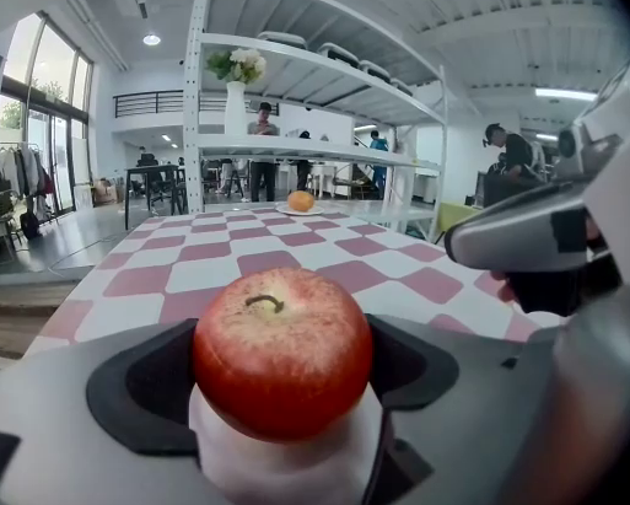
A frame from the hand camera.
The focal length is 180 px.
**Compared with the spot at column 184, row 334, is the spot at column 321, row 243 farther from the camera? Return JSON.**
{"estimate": true}

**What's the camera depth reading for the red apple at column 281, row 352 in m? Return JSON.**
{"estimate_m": 0.066}

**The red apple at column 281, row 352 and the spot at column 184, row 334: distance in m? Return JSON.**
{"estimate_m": 0.046}

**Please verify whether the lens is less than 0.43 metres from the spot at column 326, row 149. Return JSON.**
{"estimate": false}

